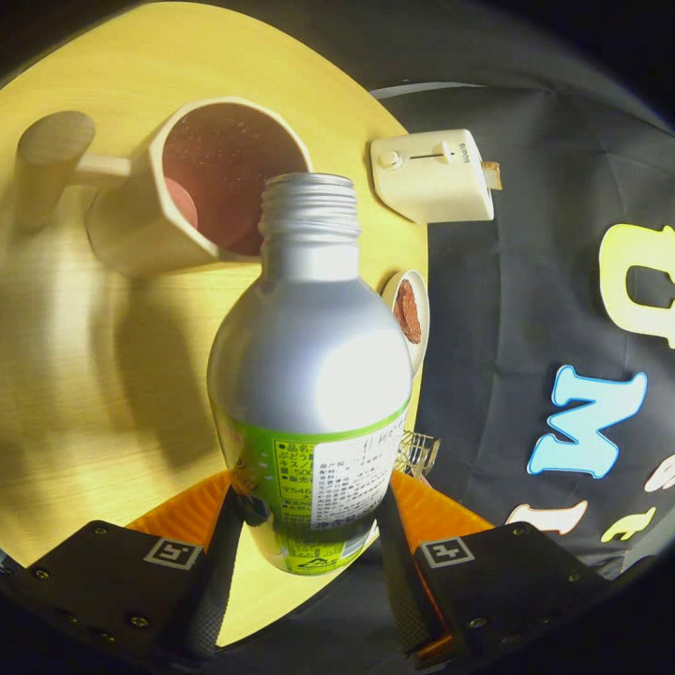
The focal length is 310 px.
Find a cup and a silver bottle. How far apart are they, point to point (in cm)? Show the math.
Cup: pixel (146, 202), depth ~ 10.4 cm
Silver bottle: pixel (308, 368), depth ~ 7.2 cm
Offset across the image ~ 10.4 cm
Depth offset = 10.4 - 7.2 = 3.2 cm
Straight-line distance = sqrt(offset across the image**2 + depth offset**2) = sqrt(10.4**2 + 3.2**2) = 10.9 cm
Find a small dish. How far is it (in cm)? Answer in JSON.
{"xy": [409, 275], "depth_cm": 48.6}
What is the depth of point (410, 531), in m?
0.085
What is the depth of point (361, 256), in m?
0.409
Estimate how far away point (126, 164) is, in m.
0.092
